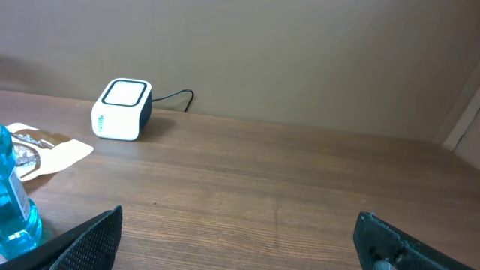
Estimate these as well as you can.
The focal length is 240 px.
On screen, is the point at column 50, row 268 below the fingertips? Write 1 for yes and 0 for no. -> 1.
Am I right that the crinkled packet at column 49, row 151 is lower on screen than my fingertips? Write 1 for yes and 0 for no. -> 0.
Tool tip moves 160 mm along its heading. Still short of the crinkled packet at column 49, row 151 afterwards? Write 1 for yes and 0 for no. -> 1
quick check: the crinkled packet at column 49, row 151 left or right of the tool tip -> Left.
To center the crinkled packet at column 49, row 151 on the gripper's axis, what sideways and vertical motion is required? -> 307 mm left and 115 mm down.
